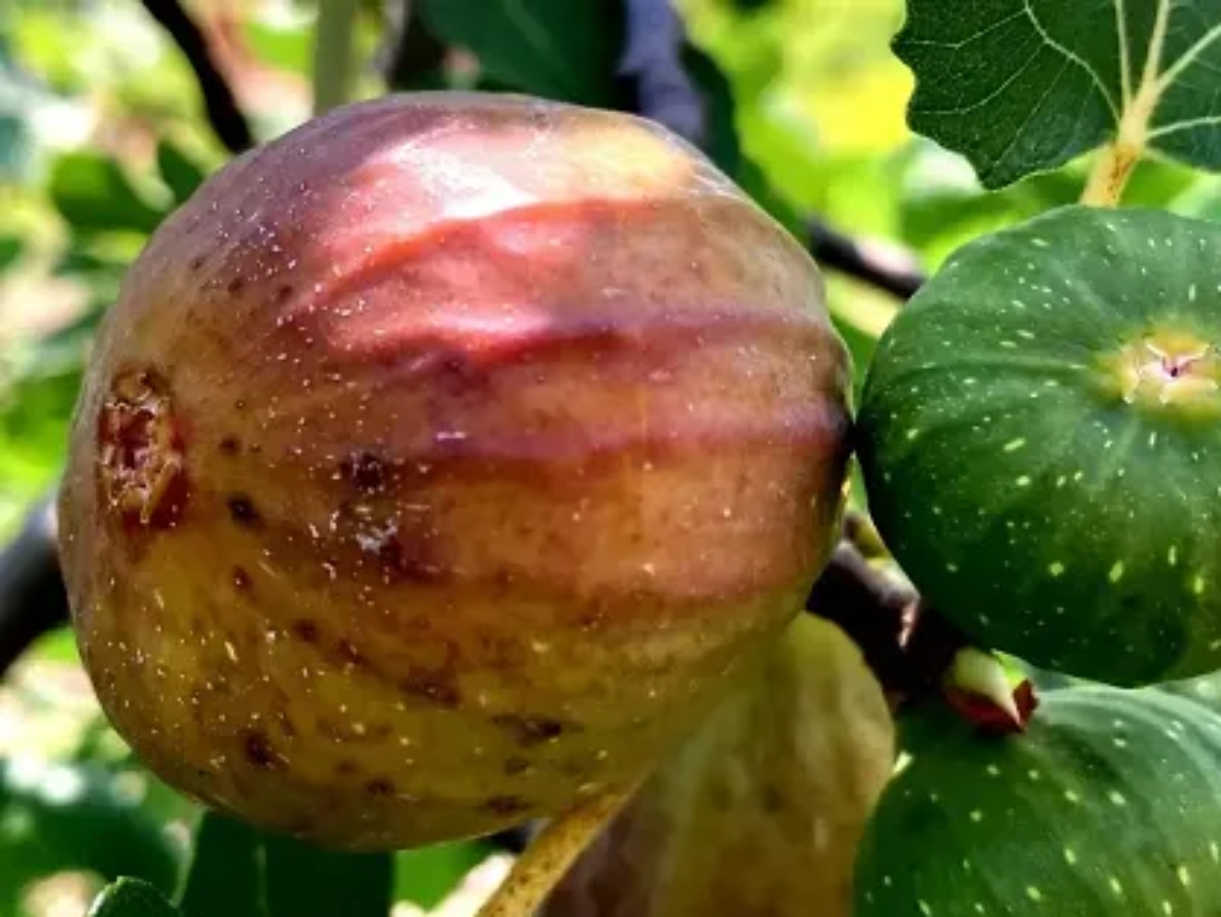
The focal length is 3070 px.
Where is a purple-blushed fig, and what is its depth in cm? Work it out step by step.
Pixel: (445, 468)
Edge pixels: (106, 708), (778, 229)
Apparent size = √((778 - 106)² + (708 - 229)²) = 825 px
Actual size ≈ 5.2 cm
Distance = focal length × actual size / apparent size = 3070 × 5.2 / 825 = 19.4 cm
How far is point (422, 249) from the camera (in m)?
0.191
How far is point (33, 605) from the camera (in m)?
0.280
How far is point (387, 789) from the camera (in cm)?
19.6
